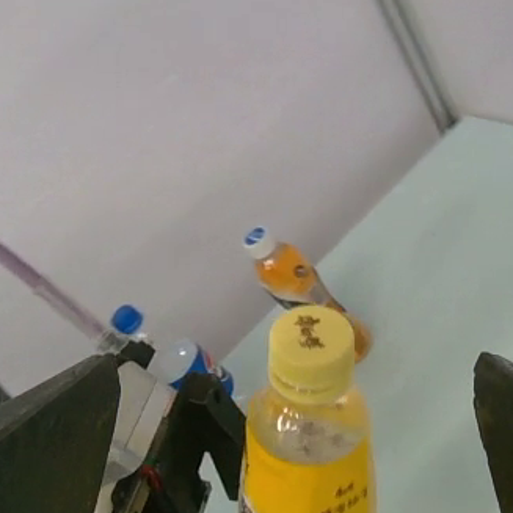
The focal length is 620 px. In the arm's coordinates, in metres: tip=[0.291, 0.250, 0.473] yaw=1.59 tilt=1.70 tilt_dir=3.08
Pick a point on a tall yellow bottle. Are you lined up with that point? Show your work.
Tall yellow bottle: at (308, 490)
Going straight down, the gripper lands: below the picture
Error right in the picture ≈ -0.048 m
Error up in the picture ≈ 0.031 m
Picture right, in the arm's axes = (cos(yaw), sin(yaw)) = (cos(1.59), sin(1.59)) = (-0.019, 1.000)
Picture up, in the arm's axes = (-sin(yaw), cos(yaw)) = (-1.000, -0.019)
Move = error right × picture right + error up × picture up = -0.048 × (-0.019, 1.000) + 0.031 × (-1.000, -0.019) = (-0.030, -0.049) m
Goal = tip + move = (0.291, 0.250) + (-0.030, -0.049) = (0.261, 0.201) m
Distance to move = √((-0.030)² + (-0.049)²) = 0.057 m
Lined up (within 0.02 m)? 0.057 ≥ 0.02, so no
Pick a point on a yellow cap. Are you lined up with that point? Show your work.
Yellow cap: at (311, 345)
Going straight down, the gripper lands: below the picture
Error right in the picture ≈ -0.016 m
Error up in the picture ≈ 0.047 m
Picture right, in the arm's axes = (cos(yaw), sin(yaw)) = (cos(1.59), sin(1.59)) = (-0.019, 1.000)
Picture up, in the arm's axes = (-sin(yaw), cos(yaw)) = (-1.000, -0.019)
Move = error right × picture right + error up × picture up = -0.016 × (-0.019, 1.000) + 0.047 × (-1.000, -0.019) = (-0.047, -0.017) m
Goal = tip + move = (0.291, 0.250) + (-0.047, -0.017) = (0.244, 0.233) m
Distance to move = √((-0.047)² + (-0.017)²) = 0.050 m
Lined up (within 0.02 m)? 0.050 ≥ 0.02, so no
